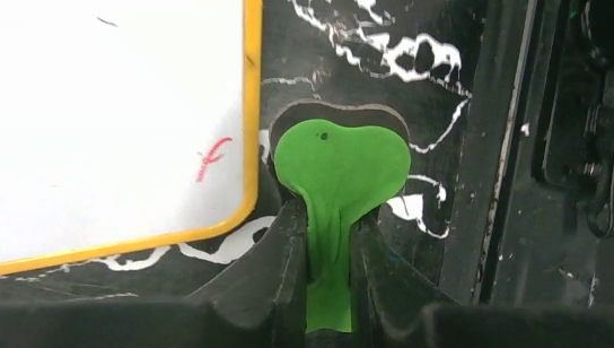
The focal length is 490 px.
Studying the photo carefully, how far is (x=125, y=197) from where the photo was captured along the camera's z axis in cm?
21.7

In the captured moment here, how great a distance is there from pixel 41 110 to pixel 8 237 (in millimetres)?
54

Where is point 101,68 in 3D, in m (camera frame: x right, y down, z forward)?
(-0.088, -0.046, 0.214)

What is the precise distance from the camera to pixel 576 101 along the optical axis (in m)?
0.26

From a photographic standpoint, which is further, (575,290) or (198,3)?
(575,290)

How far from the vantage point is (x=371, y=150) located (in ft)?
0.39

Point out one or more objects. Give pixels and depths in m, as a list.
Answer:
- eraser (340,159): 0.121 m

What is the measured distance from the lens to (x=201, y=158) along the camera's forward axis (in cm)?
22.4

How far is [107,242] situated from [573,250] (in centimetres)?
24.6

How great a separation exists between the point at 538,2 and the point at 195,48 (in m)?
0.19

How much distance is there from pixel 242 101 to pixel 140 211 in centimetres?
6.7

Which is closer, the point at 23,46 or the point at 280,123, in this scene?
the point at 280,123

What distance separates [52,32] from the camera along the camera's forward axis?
0.686ft

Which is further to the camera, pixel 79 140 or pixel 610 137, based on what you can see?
pixel 610 137

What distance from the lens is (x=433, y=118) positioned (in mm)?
249

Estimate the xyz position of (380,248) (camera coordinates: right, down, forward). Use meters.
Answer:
(0.016, 0.016, 0.107)

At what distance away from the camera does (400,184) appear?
0.12m

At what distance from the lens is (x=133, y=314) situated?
3.4 cm
